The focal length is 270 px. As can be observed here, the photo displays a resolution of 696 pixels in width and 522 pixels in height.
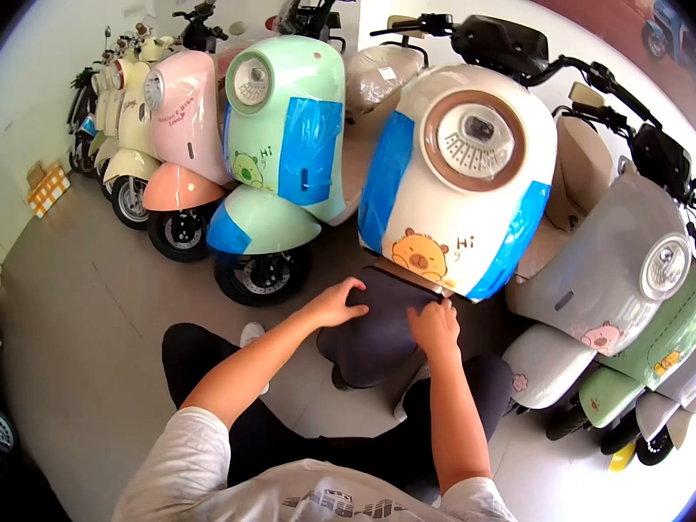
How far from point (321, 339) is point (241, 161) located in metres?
0.518

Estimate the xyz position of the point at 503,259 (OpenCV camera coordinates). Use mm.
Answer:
(295, -3, 447)

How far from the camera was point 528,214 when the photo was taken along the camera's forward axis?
1.301 ft

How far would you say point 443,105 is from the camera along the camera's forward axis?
1.095ft

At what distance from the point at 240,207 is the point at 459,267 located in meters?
0.640

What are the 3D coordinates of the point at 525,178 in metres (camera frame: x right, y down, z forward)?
(0.278, -0.131, 0.339)

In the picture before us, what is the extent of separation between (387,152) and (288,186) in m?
0.291

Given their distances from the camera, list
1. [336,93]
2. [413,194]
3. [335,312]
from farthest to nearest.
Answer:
[336,93]
[335,312]
[413,194]

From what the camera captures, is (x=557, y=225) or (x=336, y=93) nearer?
(x=336, y=93)

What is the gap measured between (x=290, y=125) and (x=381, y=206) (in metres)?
0.292

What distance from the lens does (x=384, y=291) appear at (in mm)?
590

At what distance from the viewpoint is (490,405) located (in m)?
0.411

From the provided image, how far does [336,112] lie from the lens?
579 mm

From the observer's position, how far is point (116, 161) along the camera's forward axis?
38.48 inches

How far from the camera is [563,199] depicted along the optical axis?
75.2 cm

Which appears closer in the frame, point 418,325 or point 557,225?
point 418,325

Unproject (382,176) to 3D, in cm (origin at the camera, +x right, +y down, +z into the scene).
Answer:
(6.7, -16.3, 50.0)

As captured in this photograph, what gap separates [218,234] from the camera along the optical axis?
756 millimetres

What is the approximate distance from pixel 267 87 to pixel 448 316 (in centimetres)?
61.1

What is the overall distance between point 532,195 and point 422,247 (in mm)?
227

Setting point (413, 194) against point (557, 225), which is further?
point (557, 225)

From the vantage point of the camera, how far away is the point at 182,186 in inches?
36.92

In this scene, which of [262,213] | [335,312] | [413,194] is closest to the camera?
[413,194]
